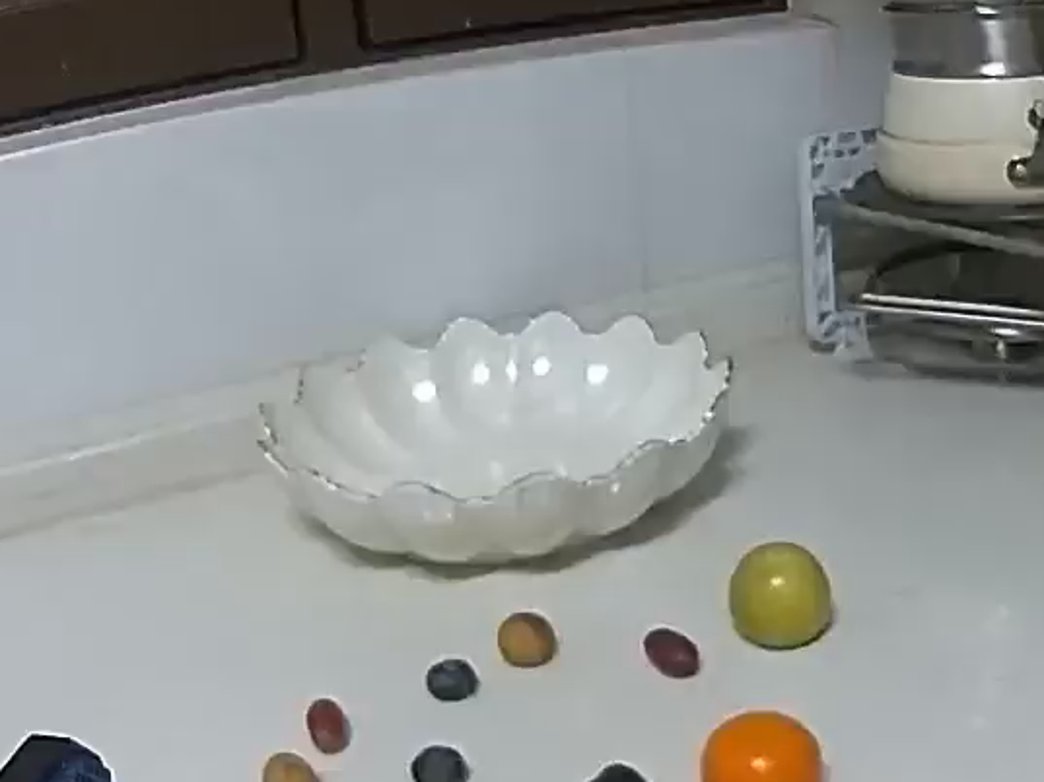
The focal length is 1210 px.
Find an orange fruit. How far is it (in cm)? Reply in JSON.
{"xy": [759, 765], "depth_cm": 42.6}
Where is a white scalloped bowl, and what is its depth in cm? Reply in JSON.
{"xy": [477, 448], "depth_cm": 78.7}
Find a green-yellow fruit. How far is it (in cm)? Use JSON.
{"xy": [780, 590], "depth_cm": 53.6}
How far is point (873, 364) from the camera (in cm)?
89.6
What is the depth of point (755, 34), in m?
0.894
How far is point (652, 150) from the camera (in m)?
0.881
